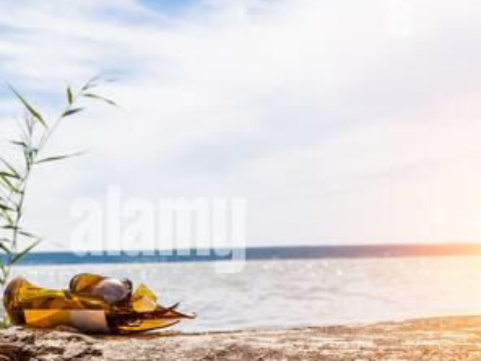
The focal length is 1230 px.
<question>From where this photo was taken, how far away is the brown glass shard at pixel (90, 306) (cm)? Answer in a sentence.</question>
<answer>It's about 115.3 centimeters away.</answer>
<question>Is the spot at pixel (260, 353) less than 70 centimeters from the camera?</question>
<answer>nope</answer>
<question>camera to the spot at pixel (142, 322) distance pls
(in cm) Tell me briefly.</question>
<answer>Close to 115.9 centimeters.</answer>
<question>Are the camera and the spot at pixel (111, 329) separated by more than 80 centimeters?</question>
<answer>yep</answer>
